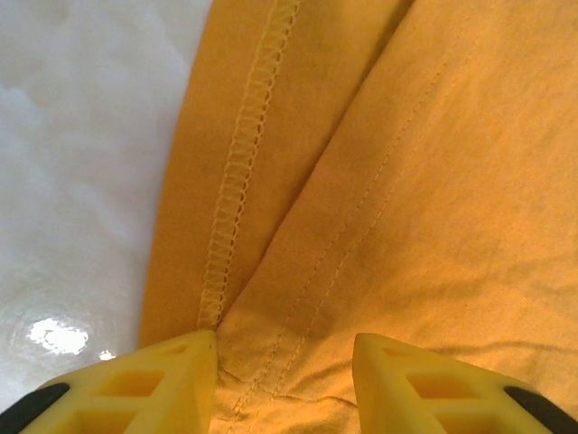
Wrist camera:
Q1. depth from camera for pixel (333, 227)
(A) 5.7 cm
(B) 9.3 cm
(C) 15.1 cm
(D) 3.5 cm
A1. (B) 9.3 cm

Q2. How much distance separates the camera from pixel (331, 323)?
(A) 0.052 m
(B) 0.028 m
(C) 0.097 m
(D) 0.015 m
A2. (C) 0.097 m

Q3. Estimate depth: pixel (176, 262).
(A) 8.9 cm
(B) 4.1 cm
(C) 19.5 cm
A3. (A) 8.9 cm

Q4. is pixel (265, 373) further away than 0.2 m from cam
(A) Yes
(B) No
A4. (B) No

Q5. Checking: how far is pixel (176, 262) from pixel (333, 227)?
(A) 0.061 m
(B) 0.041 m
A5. (B) 0.041 m

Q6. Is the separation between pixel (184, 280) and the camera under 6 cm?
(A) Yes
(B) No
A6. (B) No

